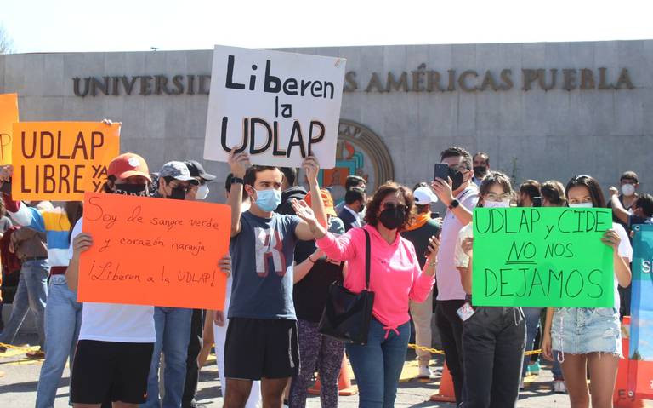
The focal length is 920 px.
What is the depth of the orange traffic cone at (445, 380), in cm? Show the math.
Edge pixels: (445, 363), (430, 401)
Real size ≈ 38.5 cm
Apparent size = √((445 - 430)² + (401 - 363)²) = 41 px
Depth = focal length · real size / apparent size = 920 · 38.5 / 41 = 863.9 cm
